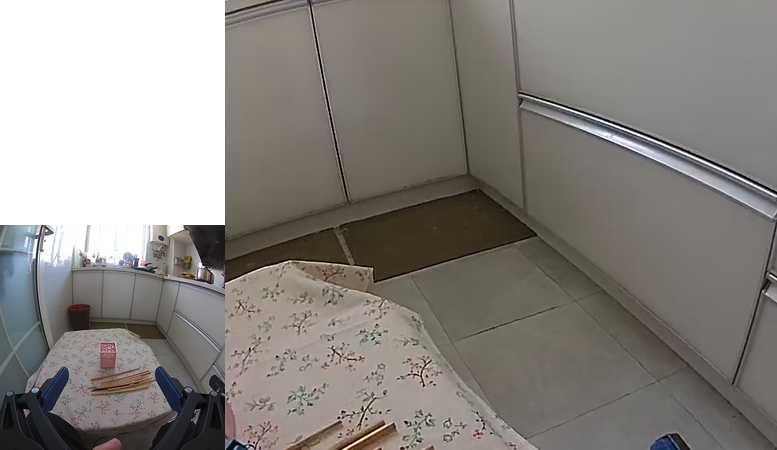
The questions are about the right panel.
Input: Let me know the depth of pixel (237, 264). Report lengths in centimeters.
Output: 133.7
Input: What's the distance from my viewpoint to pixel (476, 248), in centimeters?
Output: 133.2
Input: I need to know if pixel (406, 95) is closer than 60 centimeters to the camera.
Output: No.
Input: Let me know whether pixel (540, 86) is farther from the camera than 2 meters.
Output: No.
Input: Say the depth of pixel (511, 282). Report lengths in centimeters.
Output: 117.5
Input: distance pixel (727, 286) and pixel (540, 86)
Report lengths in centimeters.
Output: 59.9
